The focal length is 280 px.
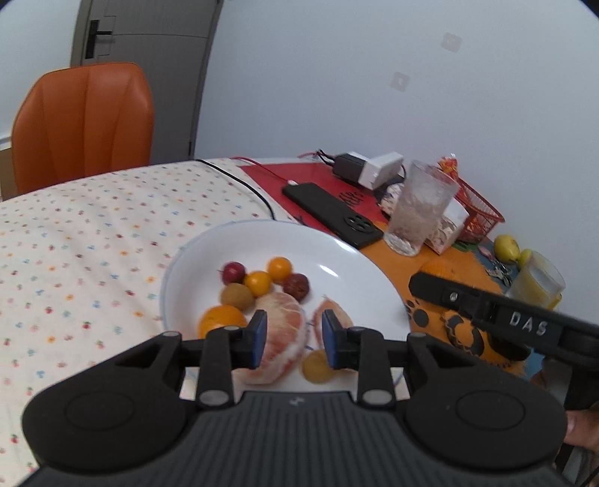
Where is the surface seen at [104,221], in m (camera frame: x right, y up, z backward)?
(-0.234, 0.035, -0.281)

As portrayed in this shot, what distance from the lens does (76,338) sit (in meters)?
0.167

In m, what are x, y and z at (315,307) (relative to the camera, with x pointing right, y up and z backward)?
(0.018, -0.055, -0.262)

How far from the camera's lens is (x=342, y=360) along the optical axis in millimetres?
102

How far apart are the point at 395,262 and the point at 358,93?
0.670 m

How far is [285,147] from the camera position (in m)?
1.120

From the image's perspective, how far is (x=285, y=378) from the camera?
0.622 ft

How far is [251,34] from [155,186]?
4.058 feet

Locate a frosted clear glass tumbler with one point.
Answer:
[420,210]

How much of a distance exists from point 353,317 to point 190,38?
1858 mm

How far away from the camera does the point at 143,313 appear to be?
208mm

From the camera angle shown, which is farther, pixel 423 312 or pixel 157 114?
pixel 157 114

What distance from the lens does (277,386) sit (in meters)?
0.184

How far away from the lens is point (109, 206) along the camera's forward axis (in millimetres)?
305

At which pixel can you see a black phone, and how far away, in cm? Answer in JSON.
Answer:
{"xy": [332, 216], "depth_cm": 40.9}

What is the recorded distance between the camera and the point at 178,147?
5.748 ft

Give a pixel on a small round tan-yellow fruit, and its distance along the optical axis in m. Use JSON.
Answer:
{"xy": [316, 368], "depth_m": 0.193}

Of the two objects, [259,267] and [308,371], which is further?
[259,267]

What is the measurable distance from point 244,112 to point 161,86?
0.675 metres

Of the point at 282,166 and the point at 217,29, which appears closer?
the point at 282,166

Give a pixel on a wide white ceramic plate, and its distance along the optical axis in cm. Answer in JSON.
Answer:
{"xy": [348, 262], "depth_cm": 29.2}
